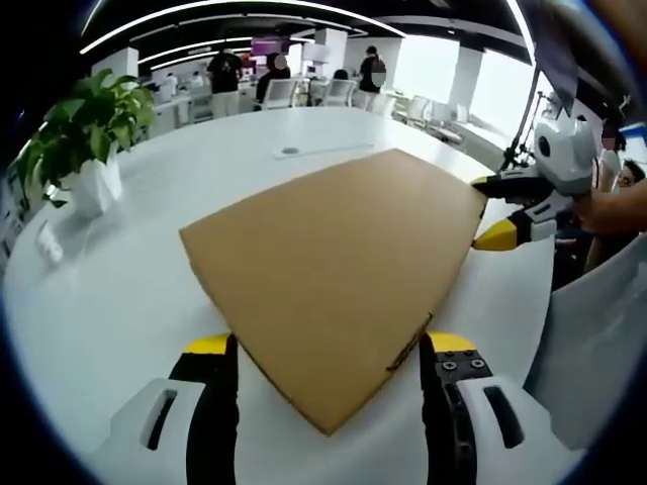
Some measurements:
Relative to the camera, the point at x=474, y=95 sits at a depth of 3.006 m.
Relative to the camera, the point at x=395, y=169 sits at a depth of 0.216 m.
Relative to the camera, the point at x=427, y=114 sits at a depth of 3.190 m.
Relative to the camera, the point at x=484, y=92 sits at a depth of 2.775 m.
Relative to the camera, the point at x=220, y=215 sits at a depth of 0.135 m.
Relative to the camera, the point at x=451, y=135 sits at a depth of 2.867 m.
